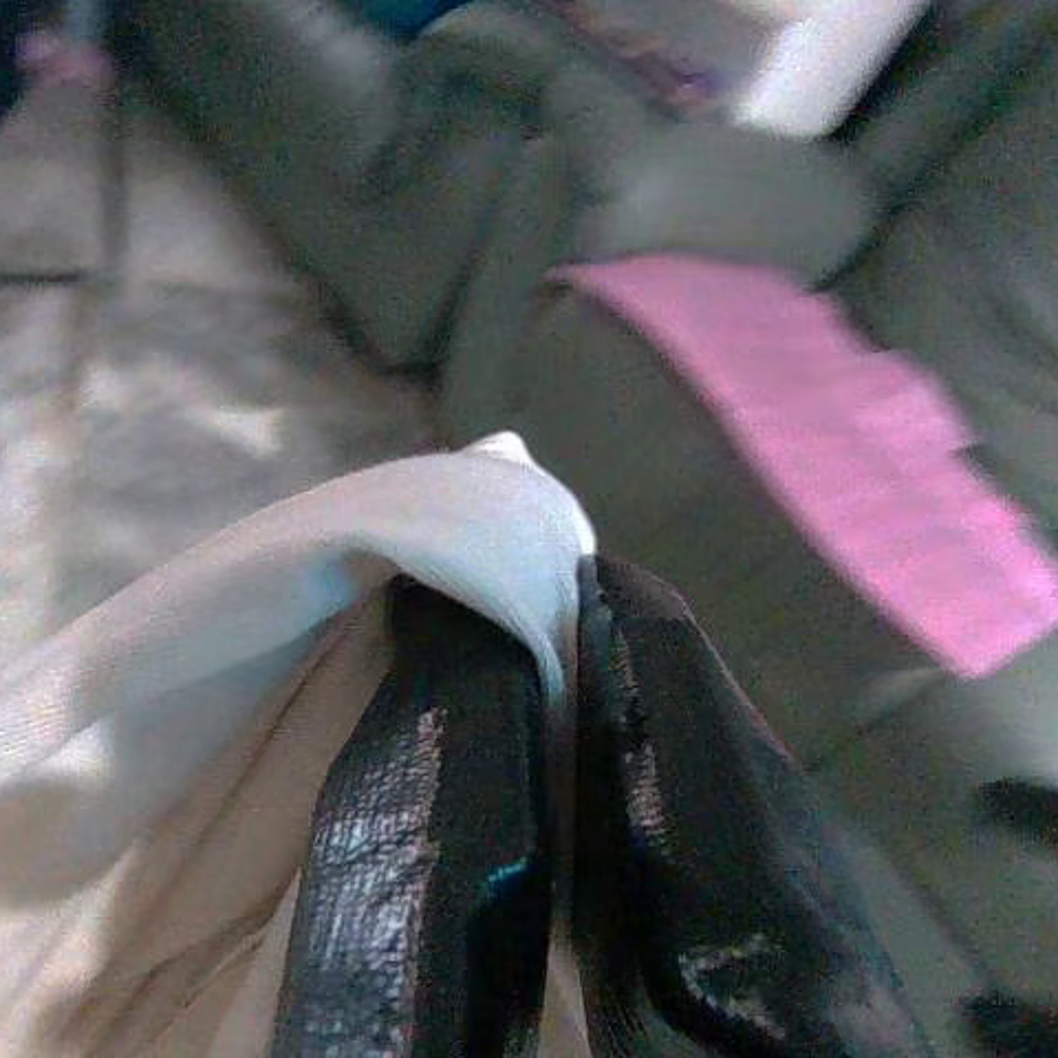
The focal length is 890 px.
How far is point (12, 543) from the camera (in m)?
0.869
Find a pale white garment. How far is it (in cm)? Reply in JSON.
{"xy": [58, 876], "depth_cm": 10.3}
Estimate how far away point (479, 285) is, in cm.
110.1
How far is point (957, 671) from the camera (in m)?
0.728
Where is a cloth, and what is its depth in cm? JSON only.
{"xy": [851, 435], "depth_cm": 90.5}
